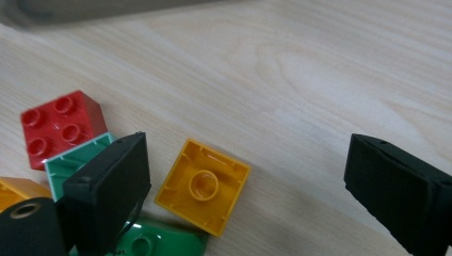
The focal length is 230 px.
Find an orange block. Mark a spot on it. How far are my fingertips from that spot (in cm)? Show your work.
Where the fingertips would meet: at (243, 141), depth ≈ 11.2 cm
Orange block: at (199, 191), depth ≈ 10.5 cm
Forward = object depth − fingertip depth = 10.5 − 11.2 = -0.7 cm
Right of the fingertips ≈ -2.0 cm
Down from the fingertips ≈ 2.2 cm
Distance = √(forward² + right² + down²) = √((-0.7)² + (-2.0)² + 2.2²) = 3.1 cm
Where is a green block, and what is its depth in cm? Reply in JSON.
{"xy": [66, 162], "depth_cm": 10.9}
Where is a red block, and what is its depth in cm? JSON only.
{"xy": [63, 123], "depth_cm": 11.5}
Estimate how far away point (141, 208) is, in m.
0.118
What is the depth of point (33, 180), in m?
0.126
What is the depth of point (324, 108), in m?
0.134
